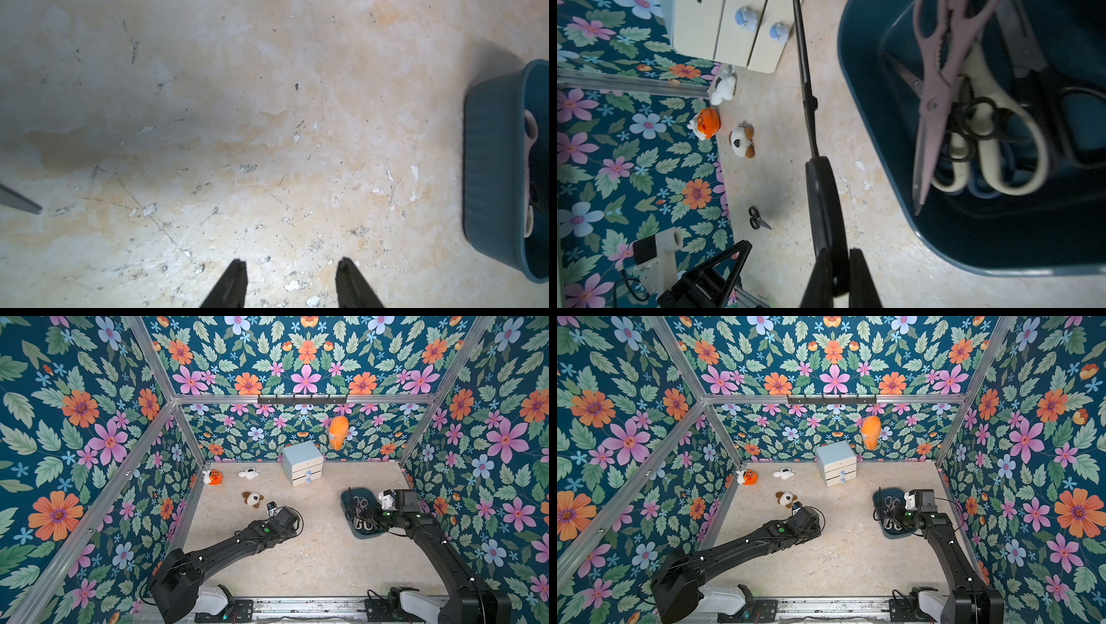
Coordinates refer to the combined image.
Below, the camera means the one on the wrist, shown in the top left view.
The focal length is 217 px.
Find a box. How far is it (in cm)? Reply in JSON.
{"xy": [491, 169], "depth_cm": 26.0}
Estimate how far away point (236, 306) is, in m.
0.071
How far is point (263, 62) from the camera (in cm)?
19.3
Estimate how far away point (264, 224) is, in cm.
19.1
